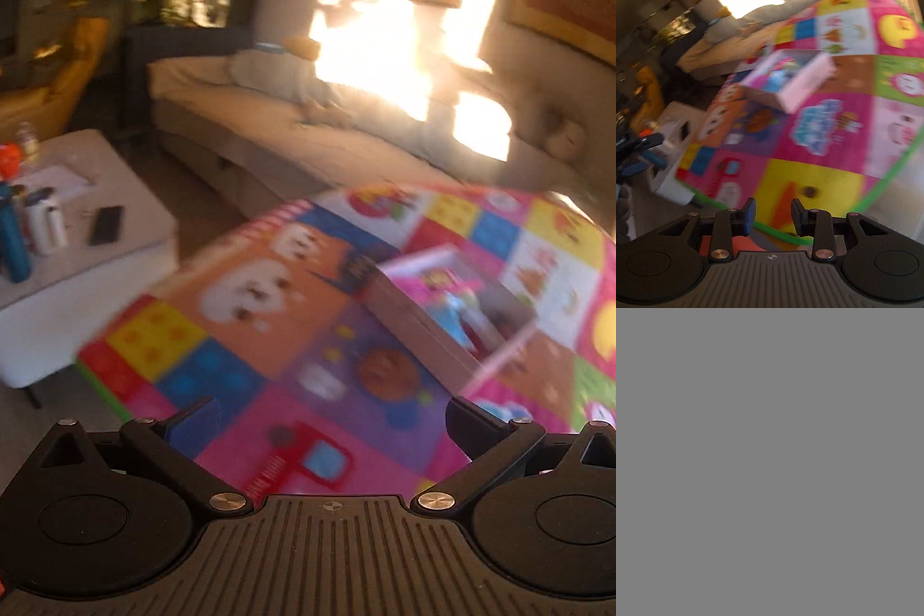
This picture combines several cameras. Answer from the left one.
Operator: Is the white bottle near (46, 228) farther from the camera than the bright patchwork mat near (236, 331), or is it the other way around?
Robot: white bottle
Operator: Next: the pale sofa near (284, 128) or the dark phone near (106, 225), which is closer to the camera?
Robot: dark phone
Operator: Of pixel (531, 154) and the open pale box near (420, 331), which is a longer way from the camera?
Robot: pixel (531, 154)
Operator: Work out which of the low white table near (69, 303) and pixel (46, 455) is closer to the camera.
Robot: pixel (46, 455)
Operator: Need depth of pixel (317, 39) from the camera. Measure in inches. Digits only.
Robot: 69.3
